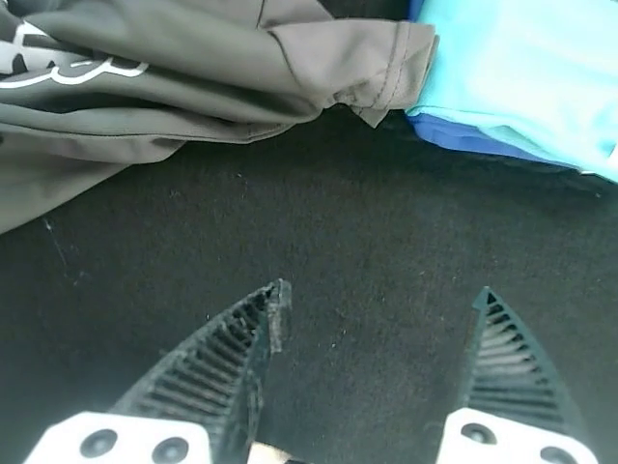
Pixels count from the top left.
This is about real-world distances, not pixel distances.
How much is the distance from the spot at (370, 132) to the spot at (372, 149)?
1.0 cm

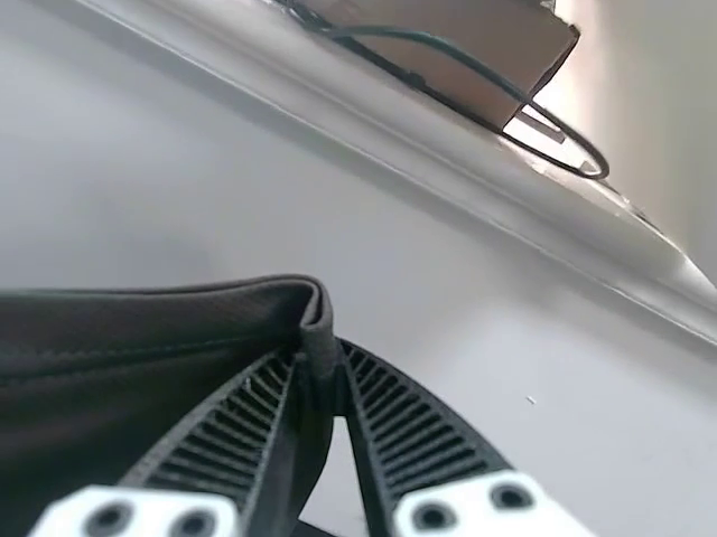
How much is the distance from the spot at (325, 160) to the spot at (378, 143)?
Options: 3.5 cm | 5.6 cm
3.5 cm

